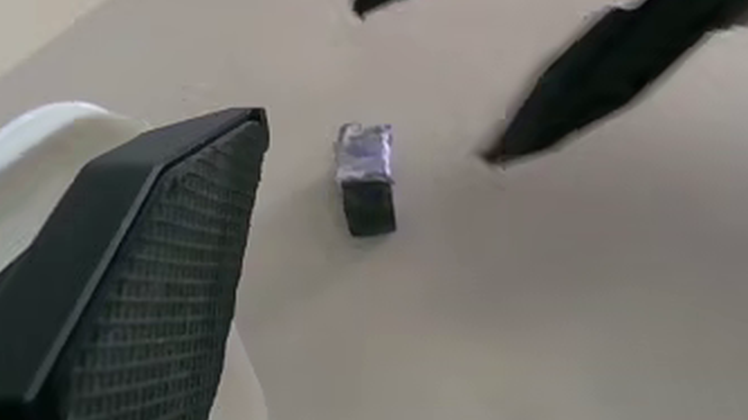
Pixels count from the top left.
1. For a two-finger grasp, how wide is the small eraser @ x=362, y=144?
1.6 centimeters
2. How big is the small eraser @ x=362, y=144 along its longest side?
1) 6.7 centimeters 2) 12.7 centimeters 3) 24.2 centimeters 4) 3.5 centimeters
4)
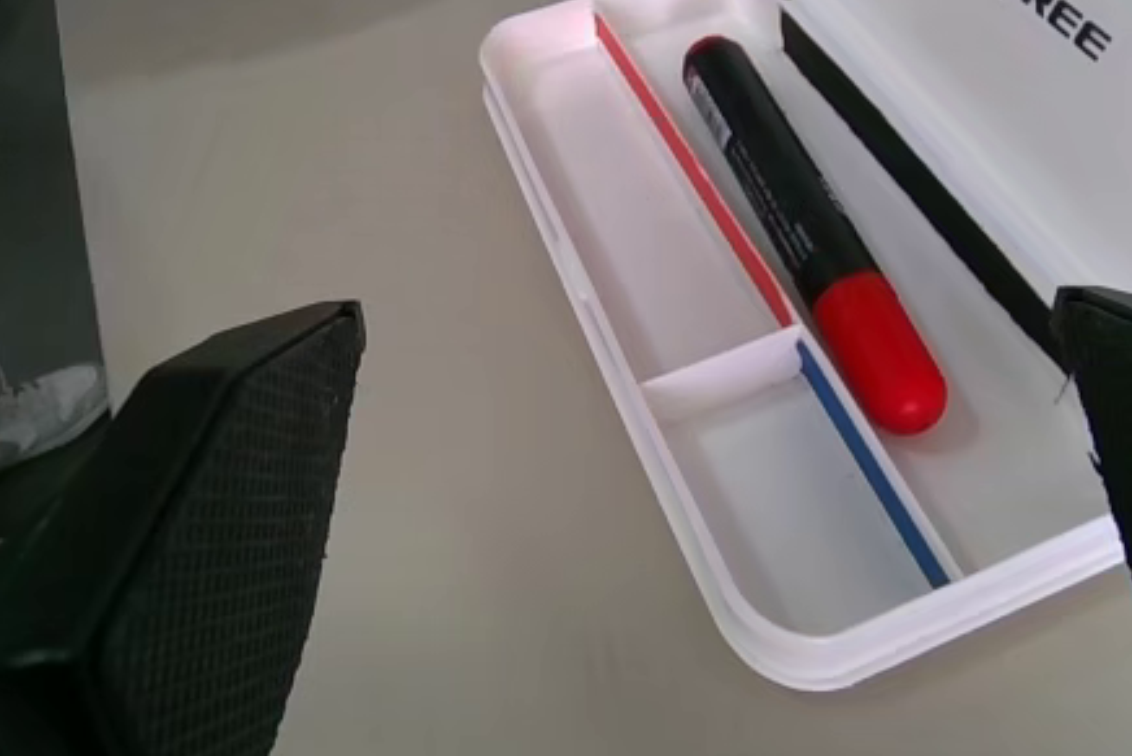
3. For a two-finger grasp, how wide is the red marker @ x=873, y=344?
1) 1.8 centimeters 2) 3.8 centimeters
1)
